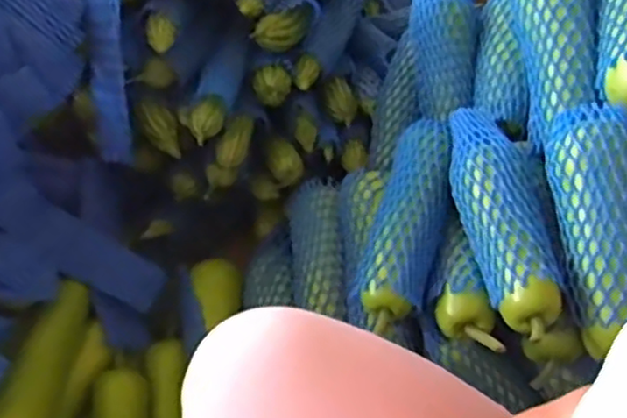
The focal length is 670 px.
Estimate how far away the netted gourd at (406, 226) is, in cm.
71.5
